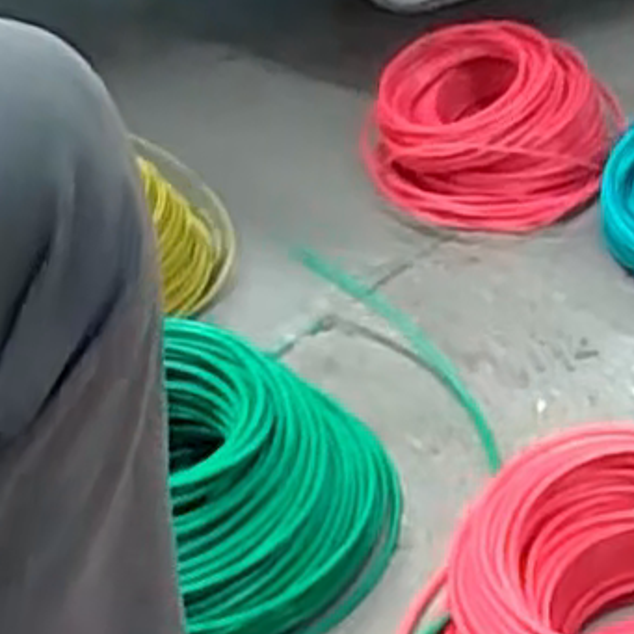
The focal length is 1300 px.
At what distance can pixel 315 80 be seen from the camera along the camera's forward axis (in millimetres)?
1421

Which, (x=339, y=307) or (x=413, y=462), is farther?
(x=339, y=307)

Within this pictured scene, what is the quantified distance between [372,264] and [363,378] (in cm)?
15.1

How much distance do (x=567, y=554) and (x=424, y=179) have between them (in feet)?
1.519

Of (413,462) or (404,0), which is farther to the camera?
(404,0)

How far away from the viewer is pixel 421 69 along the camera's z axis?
1.230 m

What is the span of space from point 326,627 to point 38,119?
53.3 centimetres

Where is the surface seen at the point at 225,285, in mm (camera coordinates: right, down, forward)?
(-79, -28, 1152)

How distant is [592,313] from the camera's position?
105.1cm

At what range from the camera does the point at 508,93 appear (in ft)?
3.812

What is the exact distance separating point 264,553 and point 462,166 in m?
0.466

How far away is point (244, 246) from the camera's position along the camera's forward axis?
1137 mm

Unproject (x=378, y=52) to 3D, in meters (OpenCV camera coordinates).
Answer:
(0.066, -0.284, 1.396)

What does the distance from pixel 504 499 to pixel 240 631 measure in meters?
0.188

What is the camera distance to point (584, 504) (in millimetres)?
810

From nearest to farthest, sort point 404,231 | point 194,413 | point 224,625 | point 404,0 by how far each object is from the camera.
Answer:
point 224,625 → point 194,413 → point 404,231 → point 404,0

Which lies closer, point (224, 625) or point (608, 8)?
point (224, 625)

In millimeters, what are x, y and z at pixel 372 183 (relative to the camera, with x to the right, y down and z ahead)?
(53, -126, 1224)

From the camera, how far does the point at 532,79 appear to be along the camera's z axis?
115.8 cm

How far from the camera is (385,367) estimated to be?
3.438ft

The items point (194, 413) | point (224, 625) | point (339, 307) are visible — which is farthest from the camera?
point (339, 307)

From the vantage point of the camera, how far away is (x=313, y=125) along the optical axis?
1.345 m

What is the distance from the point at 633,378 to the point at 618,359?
0.079 ft
